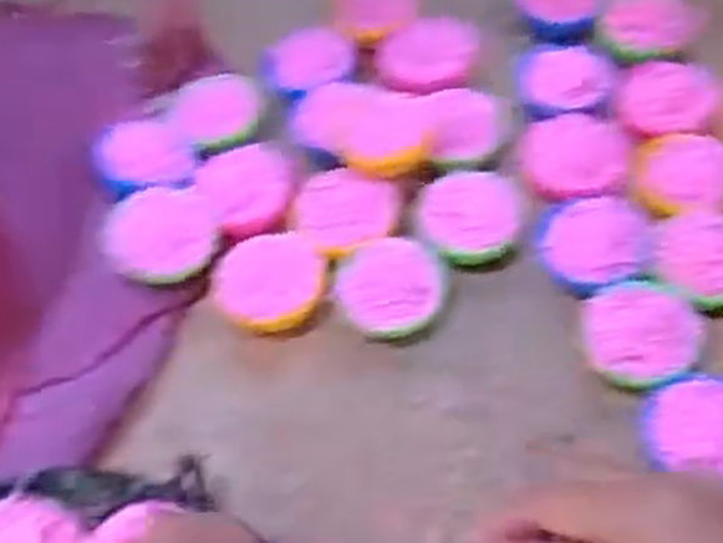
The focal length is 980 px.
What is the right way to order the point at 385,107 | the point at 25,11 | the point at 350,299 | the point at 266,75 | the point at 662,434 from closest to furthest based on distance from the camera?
the point at 662,434, the point at 350,299, the point at 385,107, the point at 266,75, the point at 25,11

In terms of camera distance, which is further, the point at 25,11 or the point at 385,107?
the point at 25,11

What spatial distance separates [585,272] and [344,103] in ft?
0.59

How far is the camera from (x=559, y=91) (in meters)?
0.61

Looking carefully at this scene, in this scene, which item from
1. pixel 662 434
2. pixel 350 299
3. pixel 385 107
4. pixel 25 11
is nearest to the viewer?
pixel 662 434

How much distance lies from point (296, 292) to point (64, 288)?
13.6cm

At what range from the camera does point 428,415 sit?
20.35 inches

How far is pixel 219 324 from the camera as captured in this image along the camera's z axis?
55.3cm

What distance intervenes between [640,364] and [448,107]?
0.640 ft

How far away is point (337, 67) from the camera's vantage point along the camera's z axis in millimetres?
658

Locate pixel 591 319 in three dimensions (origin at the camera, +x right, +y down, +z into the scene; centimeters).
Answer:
(12.1, 2.5, 50.9)

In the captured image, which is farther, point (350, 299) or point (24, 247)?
point (24, 247)

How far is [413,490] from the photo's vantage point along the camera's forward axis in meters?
0.50

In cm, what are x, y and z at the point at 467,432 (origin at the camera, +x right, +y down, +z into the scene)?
(5.5, 8.4, 50.7)

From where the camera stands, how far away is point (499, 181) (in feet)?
1.89

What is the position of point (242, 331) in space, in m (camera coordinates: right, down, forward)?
(-0.067, 0.034, 0.549)

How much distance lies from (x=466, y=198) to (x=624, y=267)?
100 mm

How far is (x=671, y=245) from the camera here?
52.9 centimetres

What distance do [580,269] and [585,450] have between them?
0.10 meters

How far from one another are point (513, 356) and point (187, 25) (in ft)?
1.12

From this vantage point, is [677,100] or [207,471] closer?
[207,471]

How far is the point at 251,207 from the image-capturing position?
0.59 meters

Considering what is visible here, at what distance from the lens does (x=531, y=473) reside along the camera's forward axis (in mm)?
487
